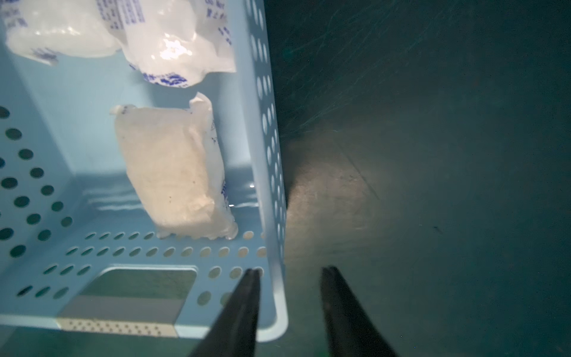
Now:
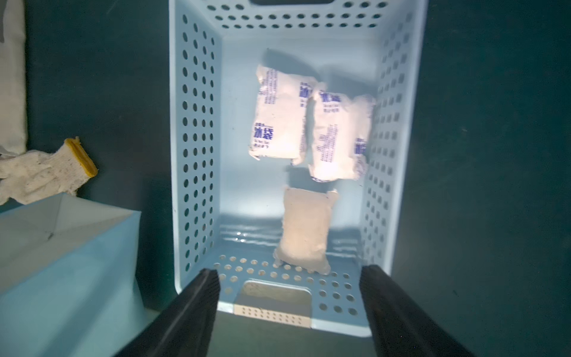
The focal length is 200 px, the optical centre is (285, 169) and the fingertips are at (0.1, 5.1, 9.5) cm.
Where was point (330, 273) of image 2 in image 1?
[241, 235]
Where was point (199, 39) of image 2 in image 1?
out of view
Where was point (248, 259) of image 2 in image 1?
[127, 233]
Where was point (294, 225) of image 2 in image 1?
[141, 174]
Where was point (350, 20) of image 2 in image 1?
out of view
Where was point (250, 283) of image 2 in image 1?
[112, 271]
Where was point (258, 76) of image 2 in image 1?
out of view
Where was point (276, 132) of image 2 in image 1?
out of view
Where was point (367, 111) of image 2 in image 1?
out of view
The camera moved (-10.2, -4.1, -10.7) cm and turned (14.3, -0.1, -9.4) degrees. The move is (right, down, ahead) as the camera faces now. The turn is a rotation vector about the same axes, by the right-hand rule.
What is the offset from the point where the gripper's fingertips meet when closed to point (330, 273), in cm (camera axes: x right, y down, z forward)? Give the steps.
Same point in image 1: (241, 235)
Lens distortion: small
Without the rotation = (241, 235) rotated by (-14.3, 0.1, 9.4) degrees = (220, 287)
Parallax in x = 220 - 330 = -110 px
Pixels from centre = 220 - 285 = -65 px
Depth = (focal length * move right - pixels from centre * move ahead) / parallax = (200 * (-10.2) - (-65) * (-10.7)) / (-110) = (-2040 - 695.5) / (-110) = -2735.5 / (-110) = 24.9 cm
Right of the camera ~ 5.7 cm
Down from the camera ~ 12.1 cm
Offset = (right, down, depth) - fingertips = (5.7, 12.1, 24.9) - (0.1, 5.1, 9.5) = (5.6, 7.0, 15.4) cm
Would closing now pinch that exact spot? no
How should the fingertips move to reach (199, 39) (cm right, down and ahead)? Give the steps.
Same point in image 1: out of view, so can't triangulate
Depth ~ 21.8 cm
Right of the camera ~ -9.4 cm
Down from the camera ~ -13.2 cm
Offset = (right, down, depth) - fingertips = (-9.4, -13.2, 21.8) - (0.1, 5.1, 9.5) = (-9.5, -18.3, 12.3) cm
Would closing now pinch that exact spot? no
